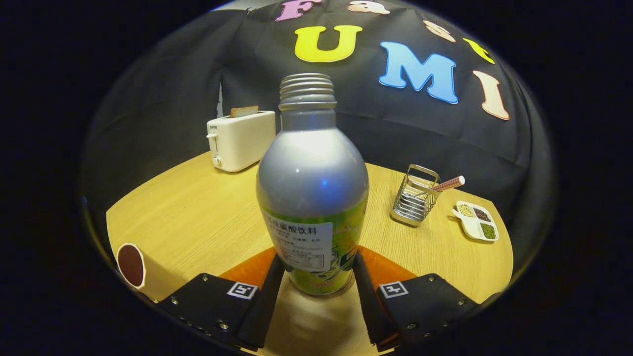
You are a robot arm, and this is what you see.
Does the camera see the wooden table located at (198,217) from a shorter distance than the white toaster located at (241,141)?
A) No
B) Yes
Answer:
B) Yes
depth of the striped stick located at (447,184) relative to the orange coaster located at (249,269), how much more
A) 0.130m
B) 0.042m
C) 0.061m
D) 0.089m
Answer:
D) 0.089m
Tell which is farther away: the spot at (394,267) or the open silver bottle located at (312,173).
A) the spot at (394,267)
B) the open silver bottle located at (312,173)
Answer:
A) the spot at (394,267)
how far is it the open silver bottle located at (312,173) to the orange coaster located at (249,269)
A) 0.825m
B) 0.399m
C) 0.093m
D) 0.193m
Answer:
C) 0.093m
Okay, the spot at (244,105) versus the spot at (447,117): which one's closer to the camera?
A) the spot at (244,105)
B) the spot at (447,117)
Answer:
B) the spot at (447,117)
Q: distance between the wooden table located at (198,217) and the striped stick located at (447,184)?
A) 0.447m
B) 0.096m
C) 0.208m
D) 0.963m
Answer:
A) 0.447m
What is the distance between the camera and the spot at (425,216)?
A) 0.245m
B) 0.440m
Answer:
A) 0.245m
